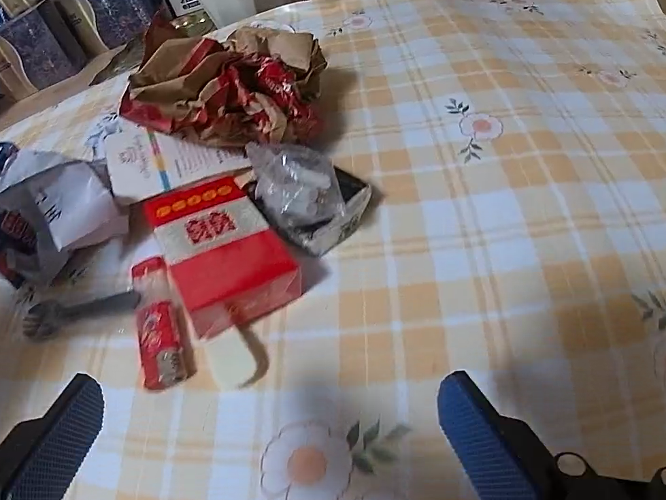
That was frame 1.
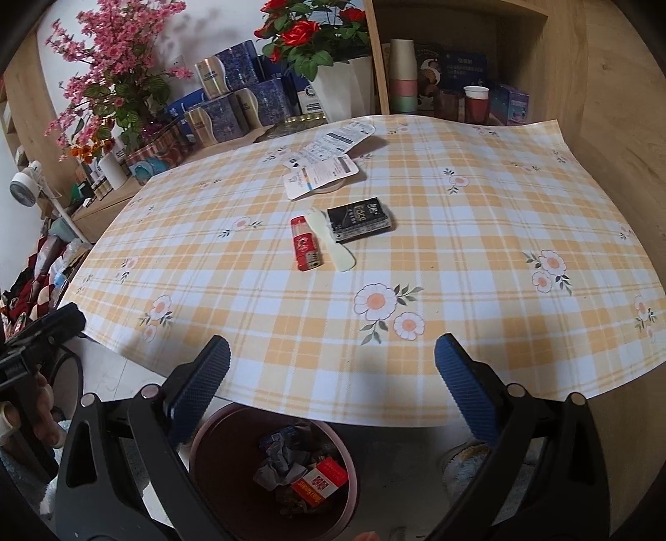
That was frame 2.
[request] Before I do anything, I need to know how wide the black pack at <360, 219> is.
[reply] 0.063 m
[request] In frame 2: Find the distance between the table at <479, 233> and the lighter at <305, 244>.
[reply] 0.199 m
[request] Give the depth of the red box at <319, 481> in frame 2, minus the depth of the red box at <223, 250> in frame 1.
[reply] 0.104 m
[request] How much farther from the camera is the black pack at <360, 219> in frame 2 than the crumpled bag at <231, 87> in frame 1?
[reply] 0.046 m
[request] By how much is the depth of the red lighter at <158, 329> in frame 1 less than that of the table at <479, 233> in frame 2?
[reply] 0.047 m
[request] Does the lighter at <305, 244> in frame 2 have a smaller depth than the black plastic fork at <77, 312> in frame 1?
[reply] no
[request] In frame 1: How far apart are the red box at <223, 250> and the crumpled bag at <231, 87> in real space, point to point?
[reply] 0.104 m
